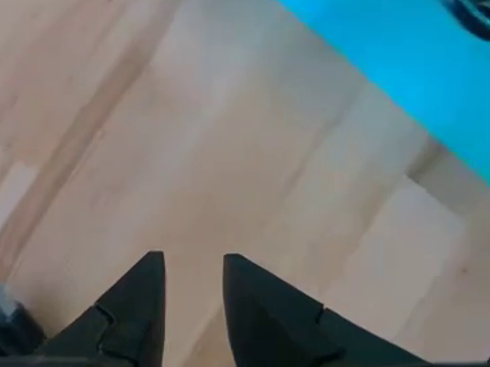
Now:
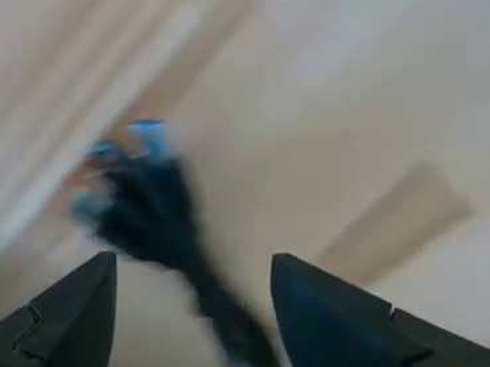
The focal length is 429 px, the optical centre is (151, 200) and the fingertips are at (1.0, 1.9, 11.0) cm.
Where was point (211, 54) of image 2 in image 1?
[49, 204]
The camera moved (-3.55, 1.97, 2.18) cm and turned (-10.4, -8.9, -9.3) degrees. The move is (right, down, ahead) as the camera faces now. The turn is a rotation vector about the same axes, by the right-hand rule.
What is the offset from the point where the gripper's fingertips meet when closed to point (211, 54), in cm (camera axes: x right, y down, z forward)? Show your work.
Match in image 1: (49, 204)
Lens distortion: small
With the camera's turn undone = (49, 204) rotated by (10.4, 8.9, 9.3) degrees = (123, 115)
Disparity in x = 123 - 211 = -88 px
Pixels from centre = 123 - 151 = -28 px
Depth = (focal length * move right - pixels from centre * move ahead) / disparity = (429 * (-3.55) - (-28) * 2.18) / (-88) = (-1522.95 - (-61.04)) / (-88) = -1461.91 / (-88) = 16.6 cm
Right of the camera = (x - centre x) * depth / focal length = (211 - 151) * 16.6 / 429 = 2.3 cm
Down from the camera = (y - centre y) * depth / focal length = (54 - 200) * 16.6 / 429 = -5.6 cm
Offset = (right, down, depth) - fingertips = (2.3, -5.6, 16.6) - (1.0, 1.9, 11.0) = (1.3, -7.5, 5.6) cm
Between the fingers? no
